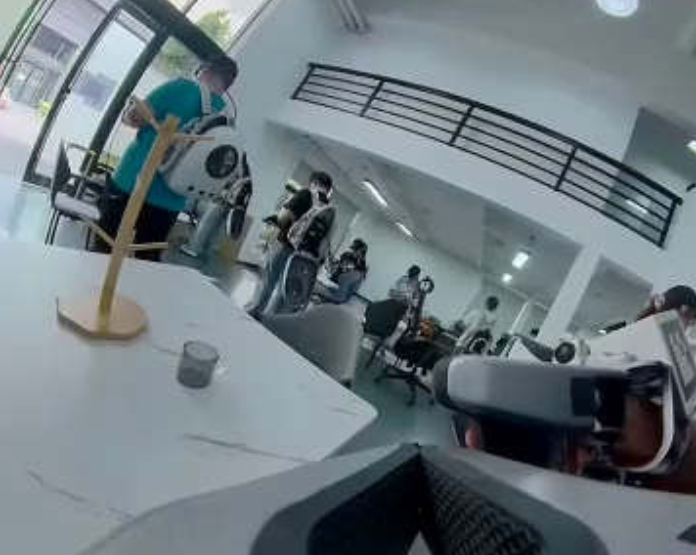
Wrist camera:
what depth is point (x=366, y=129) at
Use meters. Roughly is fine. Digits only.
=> 4.17
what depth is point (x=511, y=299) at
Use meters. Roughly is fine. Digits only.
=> 4.27
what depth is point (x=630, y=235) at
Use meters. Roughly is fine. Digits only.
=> 2.41
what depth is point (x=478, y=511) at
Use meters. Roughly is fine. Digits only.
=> 0.06
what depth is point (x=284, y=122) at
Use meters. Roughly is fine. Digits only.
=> 4.86
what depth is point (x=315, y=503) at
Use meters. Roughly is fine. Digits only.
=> 0.06
